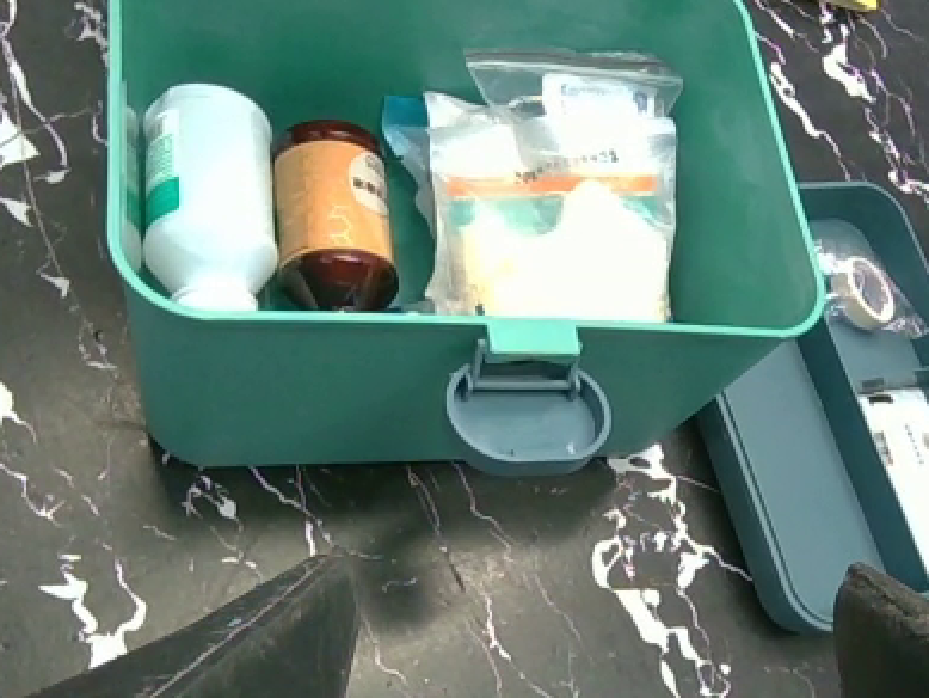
1. How far forward must the end effector still travel before its fingertips come level with the white packet, in inches? Tell me briefly.
The white packet: 8.6 in.
2. Do you know how far the fingertips are from the white bottle located at x=208, y=182, in inches? Tell me briefly.
Around 10.0 in, I'd say.
3. Which way to the medicine kit from the tool tip, left or right? Tell me briefly.
Left, no doubt.
4. How far should you strafe to line up with the white packet, in inches? Tell me briefly.
Best guess: 6.1 in right.
5. Looking at the gripper, is the brown bottle located at x=335, y=209 off to its left or its right? Tell me briefly.
The answer is left.
6. How far should the end effector advance along its axis to be level with the medicine kit, in inches? Tell me briefly.
The medicine kit is 4.7 in ahead.
